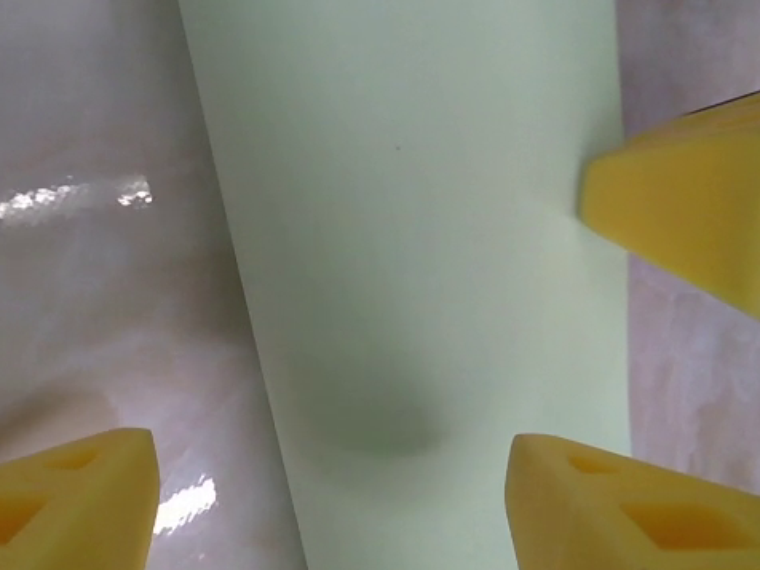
Under 7.1 in from my fingertips to the paper seen at (332, 59)?
Answer: yes
